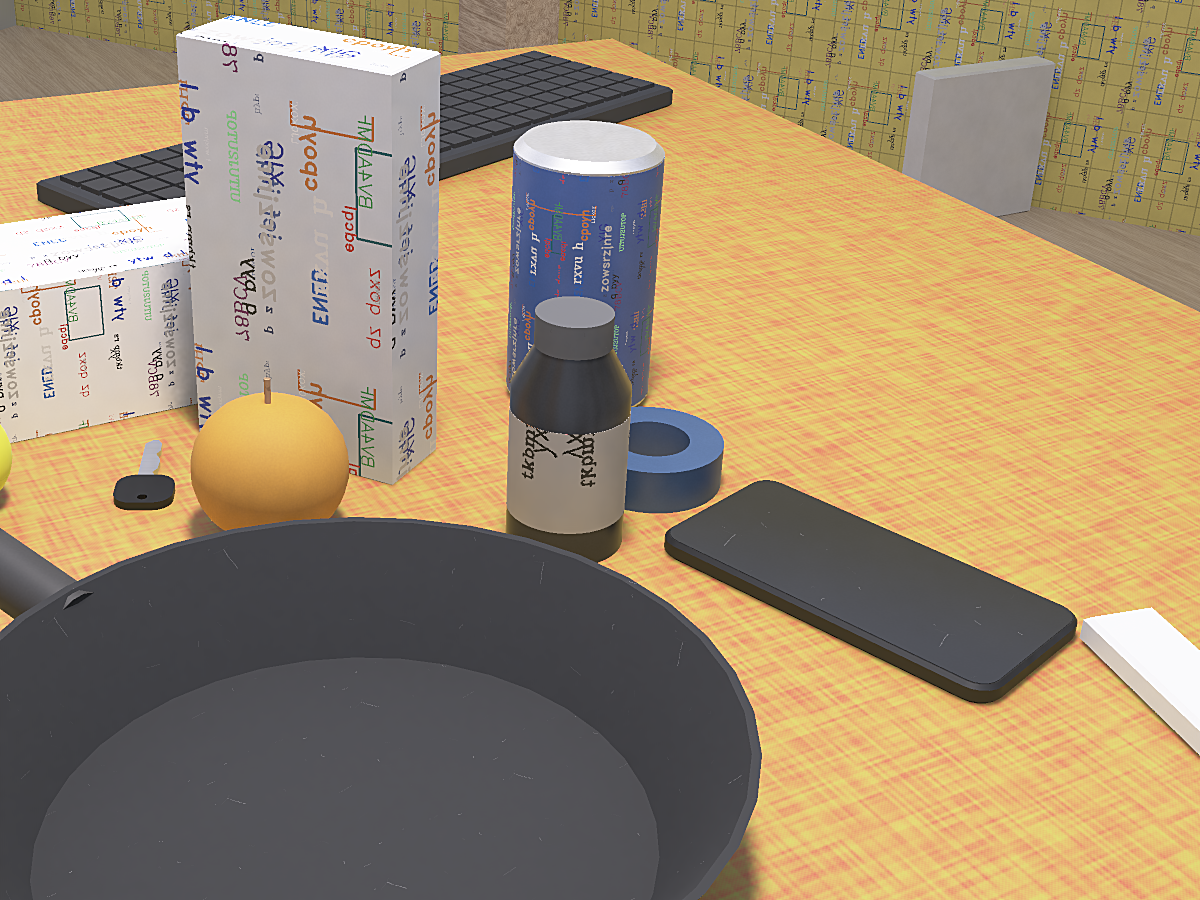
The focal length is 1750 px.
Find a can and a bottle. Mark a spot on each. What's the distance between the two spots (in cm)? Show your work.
Can: at (586, 232), depth ~ 74.4 cm
Bottle: at (569, 432), depth ~ 65.1 cm
Difference in the image plane ~ 8.6 cm
Depth difference = 74.4 - 65.1 = 9.3 cm
Distance = sqrt(difference in the image plane**2 + depth difference**2) = sqrt(8.6**2 + 9.3**2) = 12.7 cm
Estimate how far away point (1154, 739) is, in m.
0.599
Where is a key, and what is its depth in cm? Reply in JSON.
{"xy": [145, 484], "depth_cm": 71.1}
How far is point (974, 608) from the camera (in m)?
0.652
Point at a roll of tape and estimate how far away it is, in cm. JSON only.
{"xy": [676, 462], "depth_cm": 71.9}
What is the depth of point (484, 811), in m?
0.540
